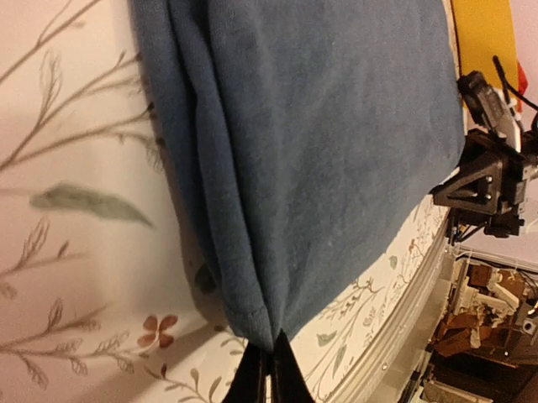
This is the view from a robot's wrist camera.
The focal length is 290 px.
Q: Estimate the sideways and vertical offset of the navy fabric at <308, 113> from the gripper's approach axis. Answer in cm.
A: 1.5 cm right and 7.1 cm up.
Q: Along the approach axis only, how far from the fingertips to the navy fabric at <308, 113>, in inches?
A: 1.8 in.
